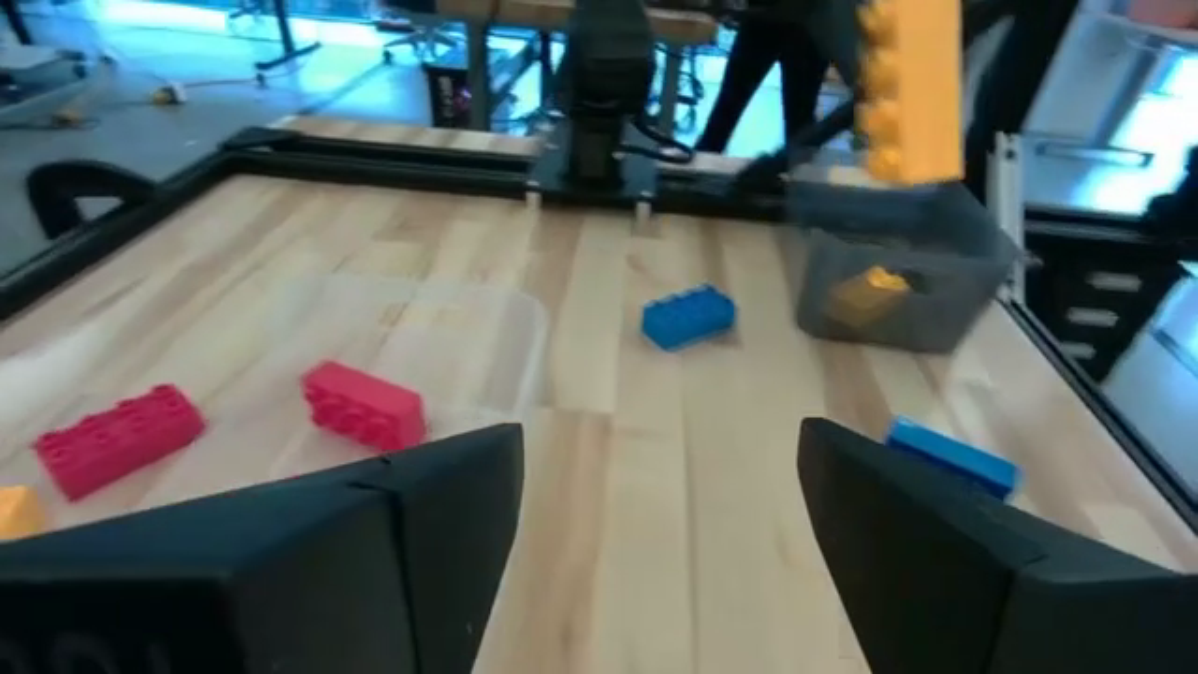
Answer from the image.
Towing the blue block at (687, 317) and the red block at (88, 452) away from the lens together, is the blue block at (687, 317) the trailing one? no
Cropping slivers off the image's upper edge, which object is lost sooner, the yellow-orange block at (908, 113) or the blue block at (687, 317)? the yellow-orange block
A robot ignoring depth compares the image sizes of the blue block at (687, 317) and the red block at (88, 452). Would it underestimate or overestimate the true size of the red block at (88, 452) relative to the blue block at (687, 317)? overestimate
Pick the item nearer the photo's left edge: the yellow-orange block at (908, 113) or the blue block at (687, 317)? the blue block
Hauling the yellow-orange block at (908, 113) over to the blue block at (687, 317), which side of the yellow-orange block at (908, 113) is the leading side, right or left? left
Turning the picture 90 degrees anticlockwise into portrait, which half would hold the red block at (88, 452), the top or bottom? bottom
